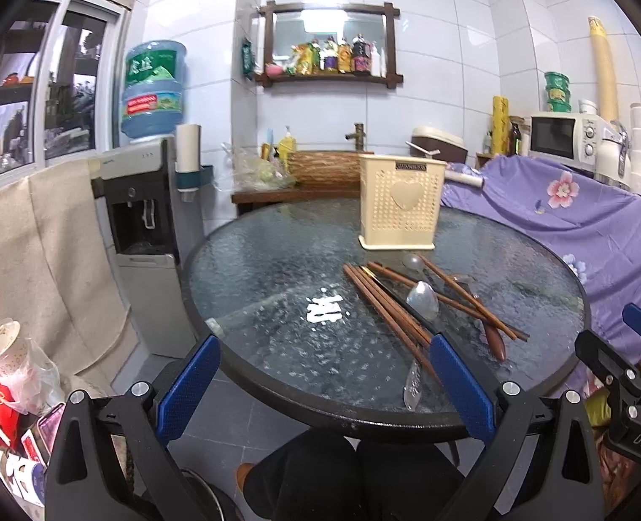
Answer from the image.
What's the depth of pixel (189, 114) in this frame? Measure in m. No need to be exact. 0.85
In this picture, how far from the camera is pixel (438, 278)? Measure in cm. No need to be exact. 34
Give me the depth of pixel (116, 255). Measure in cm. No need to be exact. 81
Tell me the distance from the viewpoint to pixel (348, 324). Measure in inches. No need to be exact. 10
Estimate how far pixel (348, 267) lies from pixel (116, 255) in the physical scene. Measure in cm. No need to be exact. 97
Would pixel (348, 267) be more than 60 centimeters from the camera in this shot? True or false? False
